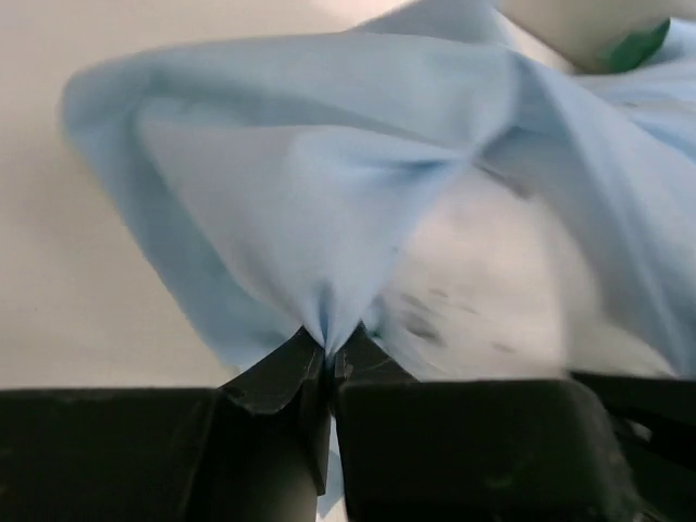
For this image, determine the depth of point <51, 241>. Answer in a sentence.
From the viewpoint of this photo, point <51, 241> is 29.3 centimetres away.
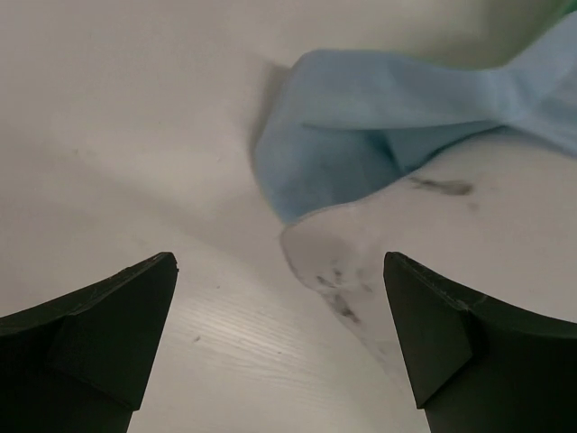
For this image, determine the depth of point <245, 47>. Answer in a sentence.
From the viewpoint of this photo, point <245, 47> is 23.9 centimetres away.
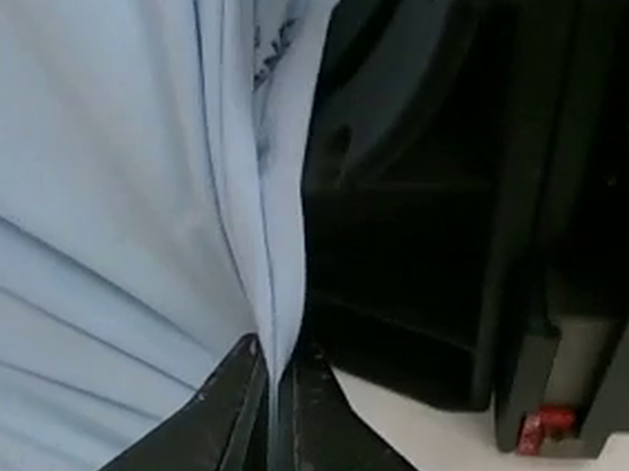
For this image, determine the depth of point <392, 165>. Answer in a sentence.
From the viewpoint of this photo, point <392, 165> is 12.9 centimetres away.
